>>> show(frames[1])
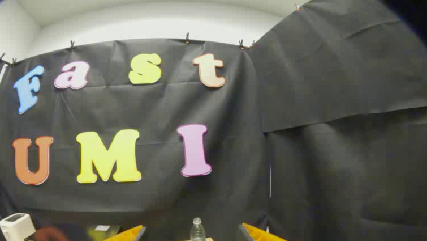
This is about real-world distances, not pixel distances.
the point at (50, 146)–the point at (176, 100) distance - 82.0 cm
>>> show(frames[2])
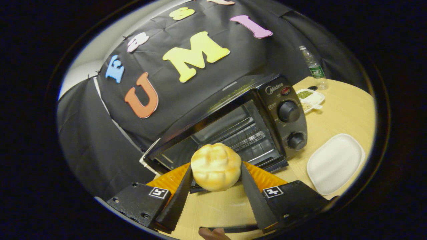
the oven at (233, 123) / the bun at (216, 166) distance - 28.1 cm
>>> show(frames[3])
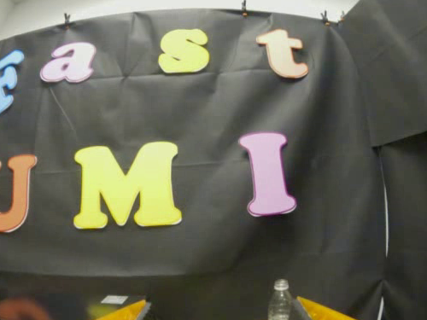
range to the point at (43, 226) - 78.8 cm
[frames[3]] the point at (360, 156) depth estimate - 96.6 cm
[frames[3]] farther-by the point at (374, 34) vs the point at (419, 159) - 14.2 cm
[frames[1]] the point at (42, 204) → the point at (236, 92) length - 143.7 cm
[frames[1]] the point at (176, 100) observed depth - 105.6 cm
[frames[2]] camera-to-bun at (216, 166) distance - 11.7 cm
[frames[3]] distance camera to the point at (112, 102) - 96.2 cm
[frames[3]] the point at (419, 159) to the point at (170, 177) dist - 85.3 cm
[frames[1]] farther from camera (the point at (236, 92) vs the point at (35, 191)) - the point at (236, 92)
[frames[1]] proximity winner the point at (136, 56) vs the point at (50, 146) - the point at (50, 146)
